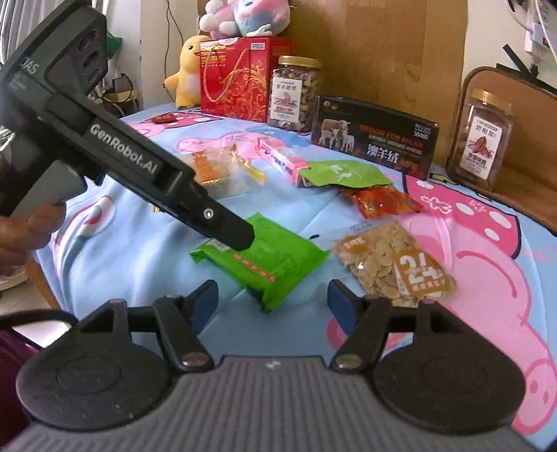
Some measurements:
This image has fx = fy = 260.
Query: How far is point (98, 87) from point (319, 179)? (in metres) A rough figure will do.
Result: Roughly 0.87 m in a straight line.
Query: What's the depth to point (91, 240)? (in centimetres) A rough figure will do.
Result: 20 cm, roughly.
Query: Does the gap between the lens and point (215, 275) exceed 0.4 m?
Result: No.
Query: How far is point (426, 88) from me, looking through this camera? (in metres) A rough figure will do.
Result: Roughly 0.41 m.
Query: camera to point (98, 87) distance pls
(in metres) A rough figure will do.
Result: Maybe 0.66 m.
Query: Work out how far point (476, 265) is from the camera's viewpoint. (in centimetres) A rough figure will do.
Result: I'd say 18 cm.
